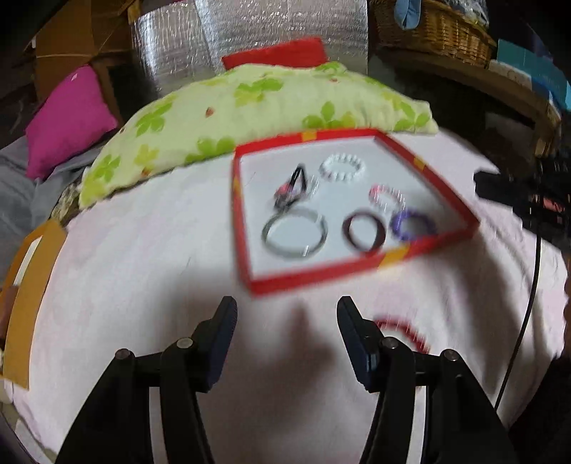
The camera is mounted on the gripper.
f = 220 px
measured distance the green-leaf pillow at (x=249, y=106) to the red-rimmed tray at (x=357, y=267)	35 cm
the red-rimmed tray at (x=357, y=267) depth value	17 cm
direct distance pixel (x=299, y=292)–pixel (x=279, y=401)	9 cm
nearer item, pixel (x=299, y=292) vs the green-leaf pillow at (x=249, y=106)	pixel (x=299, y=292)
